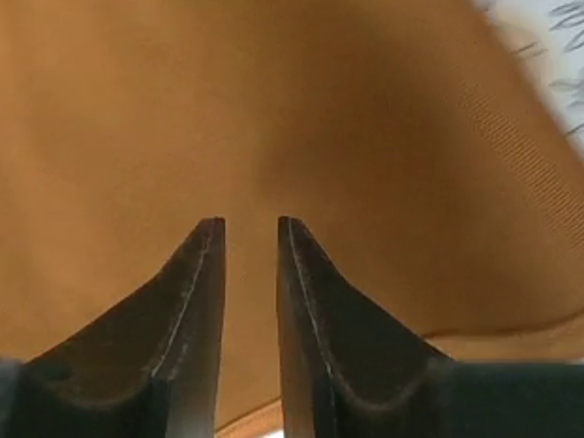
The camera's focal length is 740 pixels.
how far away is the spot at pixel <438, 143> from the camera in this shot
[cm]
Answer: 14.4 centimetres.
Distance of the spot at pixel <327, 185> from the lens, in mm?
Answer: 159 millimetres.
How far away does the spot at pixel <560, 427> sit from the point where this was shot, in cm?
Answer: 3.4 centimetres.
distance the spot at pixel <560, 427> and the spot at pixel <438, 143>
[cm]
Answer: 11.4 centimetres.
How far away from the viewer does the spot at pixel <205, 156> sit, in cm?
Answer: 16.6 centimetres.
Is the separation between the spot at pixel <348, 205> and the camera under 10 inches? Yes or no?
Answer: Yes.
